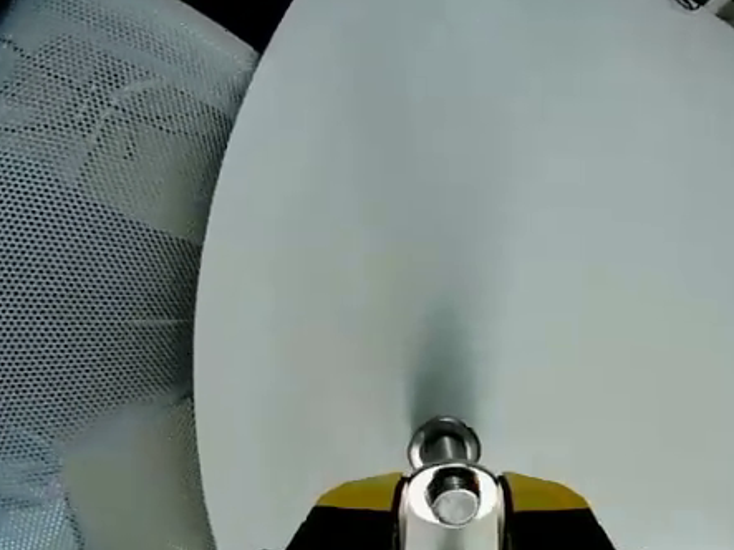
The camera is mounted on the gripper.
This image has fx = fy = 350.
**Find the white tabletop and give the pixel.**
(579, 222)

